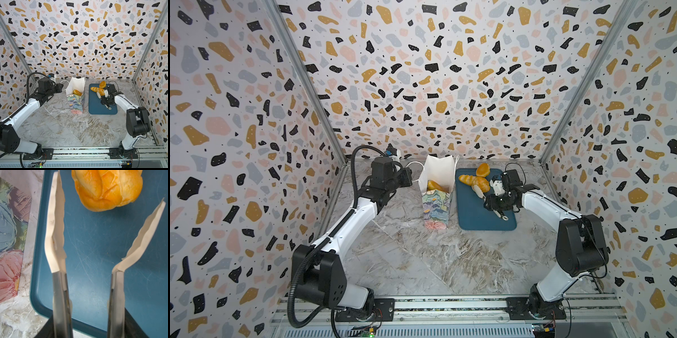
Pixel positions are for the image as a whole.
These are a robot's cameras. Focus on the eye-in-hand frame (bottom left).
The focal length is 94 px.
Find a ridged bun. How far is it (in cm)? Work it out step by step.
Position in the image: (107, 189)
Endpoints: (76, 190), (141, 190)
Apparent size = 141 − 76 = 65 px
Actual size ≈ 8.3 cm
Depth = focal length × actual size ÷ apparent size = 94 × 8.3 ÷ 65 = 12.0 cm
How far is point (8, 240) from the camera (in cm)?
17.3
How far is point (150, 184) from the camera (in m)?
0.142
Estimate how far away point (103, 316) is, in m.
0.166
